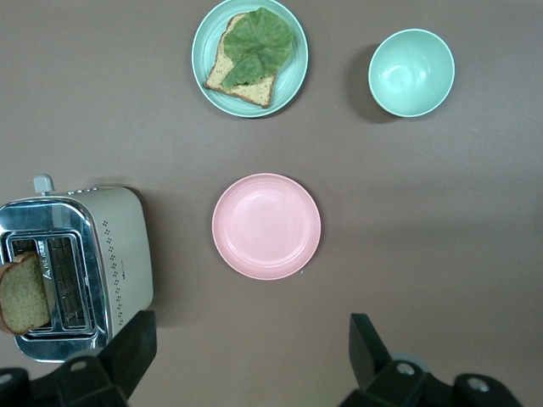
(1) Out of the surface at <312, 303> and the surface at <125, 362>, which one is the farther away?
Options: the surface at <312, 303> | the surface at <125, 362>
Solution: the surface at <312, 303>
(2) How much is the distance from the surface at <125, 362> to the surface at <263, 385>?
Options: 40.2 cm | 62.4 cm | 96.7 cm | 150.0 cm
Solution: 62.4 cm
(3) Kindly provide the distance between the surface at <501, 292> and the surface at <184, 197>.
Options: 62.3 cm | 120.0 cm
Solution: 62.3 cm
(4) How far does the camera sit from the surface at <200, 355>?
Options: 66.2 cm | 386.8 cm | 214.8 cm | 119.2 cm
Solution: 66.2 cm
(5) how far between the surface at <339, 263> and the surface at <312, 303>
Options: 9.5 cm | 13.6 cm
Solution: 9.5 cm
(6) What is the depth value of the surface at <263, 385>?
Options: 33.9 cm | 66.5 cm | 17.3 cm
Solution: 66.5 cm
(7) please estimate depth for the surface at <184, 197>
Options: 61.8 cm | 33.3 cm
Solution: 61.8 cm
